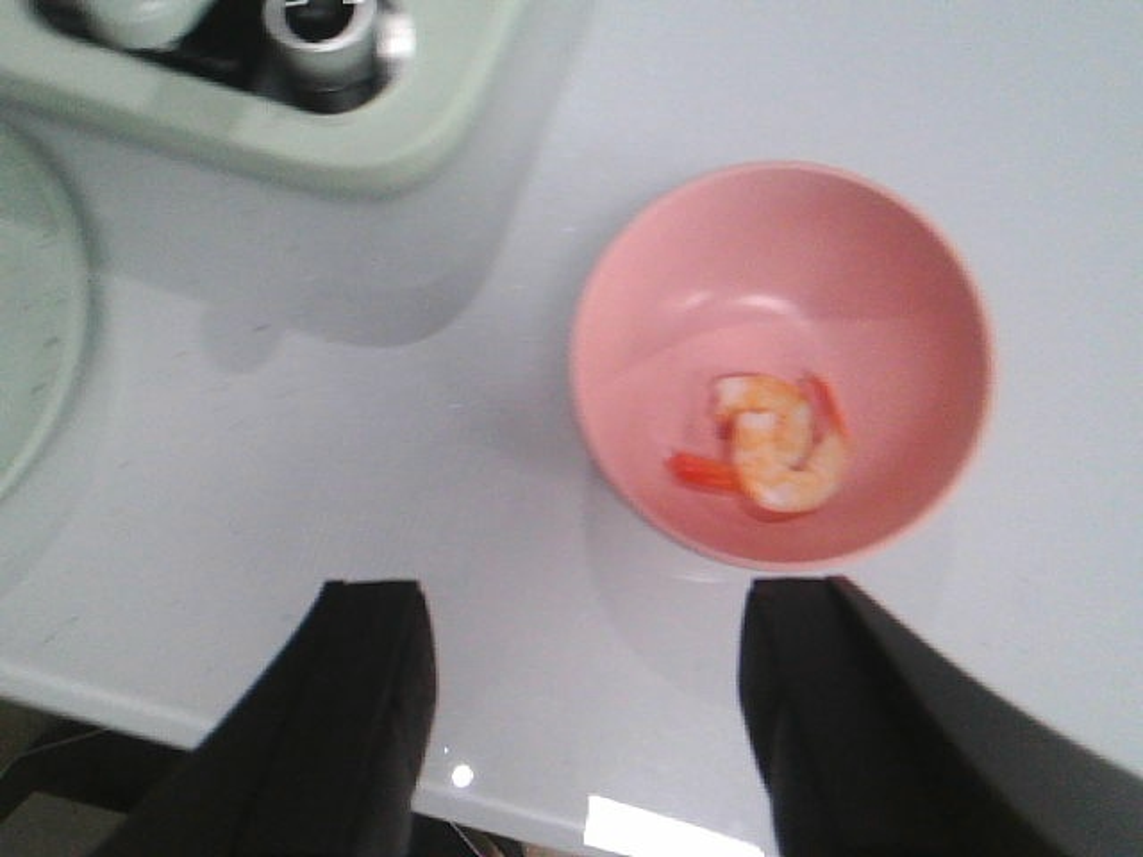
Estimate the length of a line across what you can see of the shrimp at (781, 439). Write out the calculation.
Real size ≈ 4.9 cm
Opposite edges: (715, 416), (847, 462)
Size in pixels = √((847 − 715)² + (462 − 416)²) = 140 px
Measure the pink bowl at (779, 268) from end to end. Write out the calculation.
Real size ≈ 13.3 cm
Opposite edges: (572, 366), (990, 366)
Size in pixels = 990 − 572 = 418 px
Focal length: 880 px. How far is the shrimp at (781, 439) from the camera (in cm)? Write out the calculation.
Distance = focal length × real size / size in pixels = 880 × 4.9 / 140 = 30.8 cm
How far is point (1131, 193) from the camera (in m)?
0.36
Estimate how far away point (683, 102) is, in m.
0.37
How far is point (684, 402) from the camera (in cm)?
32.4
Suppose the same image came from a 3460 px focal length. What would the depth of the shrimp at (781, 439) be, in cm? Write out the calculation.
Distance = focal length × real size / size in pixels = 3460 × 4.9 / 140 = 121.1 cm
